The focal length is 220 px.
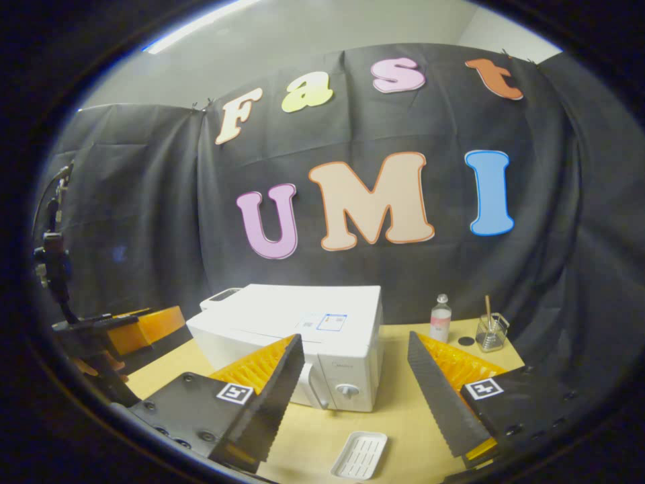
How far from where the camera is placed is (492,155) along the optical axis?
0.447 meters

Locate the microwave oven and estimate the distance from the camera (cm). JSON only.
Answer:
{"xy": [326, 335], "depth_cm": 33.9}

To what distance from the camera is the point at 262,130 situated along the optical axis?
74.9cm

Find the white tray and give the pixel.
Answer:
(360, 455)

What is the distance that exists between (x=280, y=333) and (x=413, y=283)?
47.0cm

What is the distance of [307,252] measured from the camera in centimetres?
76.6

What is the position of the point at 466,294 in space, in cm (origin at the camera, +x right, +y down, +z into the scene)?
(47.5, 19.9, 57.8)

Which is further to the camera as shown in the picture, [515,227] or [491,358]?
[515,227]

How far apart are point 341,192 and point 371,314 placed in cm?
43.7

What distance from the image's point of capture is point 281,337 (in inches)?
13.74

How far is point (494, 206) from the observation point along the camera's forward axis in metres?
0.489

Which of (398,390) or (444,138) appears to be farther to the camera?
(444,138)

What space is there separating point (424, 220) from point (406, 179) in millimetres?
150

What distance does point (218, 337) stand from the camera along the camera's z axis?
1.237 feet

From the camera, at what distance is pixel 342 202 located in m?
0.671

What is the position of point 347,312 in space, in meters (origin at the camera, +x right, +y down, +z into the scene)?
(0.047, 0.163, 0.416)

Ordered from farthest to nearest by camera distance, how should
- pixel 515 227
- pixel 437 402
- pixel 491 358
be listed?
pixel 515 227 > pixel 491 358 > pixel 437 402

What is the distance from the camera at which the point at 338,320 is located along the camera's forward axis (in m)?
0.385

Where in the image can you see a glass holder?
(490,332)

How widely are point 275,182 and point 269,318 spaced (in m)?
0.553

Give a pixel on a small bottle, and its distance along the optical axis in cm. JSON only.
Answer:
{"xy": [440, 318], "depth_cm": 49.8}

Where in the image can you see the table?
(407,410)
